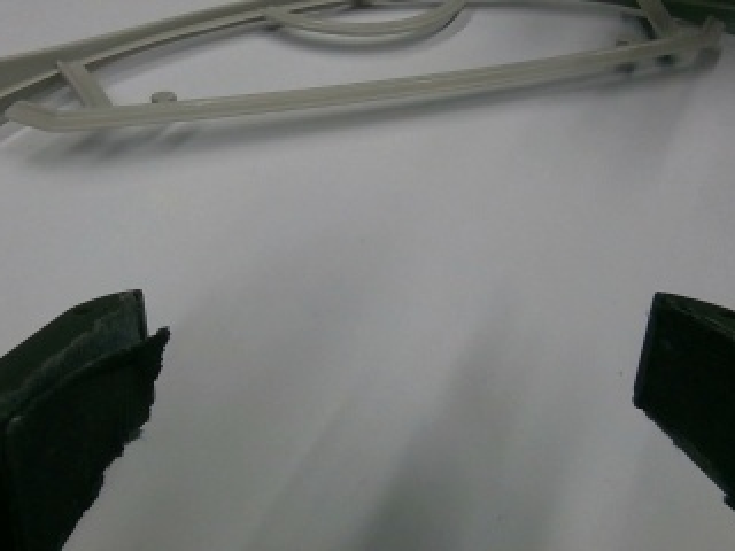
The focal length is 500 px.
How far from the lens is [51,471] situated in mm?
65

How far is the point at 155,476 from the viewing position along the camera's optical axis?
5.53 inches

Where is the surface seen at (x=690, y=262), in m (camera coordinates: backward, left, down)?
(-0.198, -0.126, -0.005)

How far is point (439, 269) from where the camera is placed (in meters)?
0.189

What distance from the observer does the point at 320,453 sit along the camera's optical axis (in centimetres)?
14.8

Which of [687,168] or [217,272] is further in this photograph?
[687,168]

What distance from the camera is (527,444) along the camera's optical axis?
153mm

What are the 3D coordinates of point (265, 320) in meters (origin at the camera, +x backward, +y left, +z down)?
(-0.172, 0.036, 0.016)

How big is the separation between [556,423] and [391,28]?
23.0 centimetres

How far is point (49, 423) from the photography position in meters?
0.064

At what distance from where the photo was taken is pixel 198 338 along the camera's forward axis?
6.57 inches

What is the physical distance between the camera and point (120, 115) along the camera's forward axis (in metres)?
0.217

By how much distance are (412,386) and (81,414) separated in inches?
4.25

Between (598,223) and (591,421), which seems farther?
(598,223)

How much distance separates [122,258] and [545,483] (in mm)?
163

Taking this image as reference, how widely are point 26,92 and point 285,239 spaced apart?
0.154 metres

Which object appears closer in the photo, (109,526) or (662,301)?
(662,301)
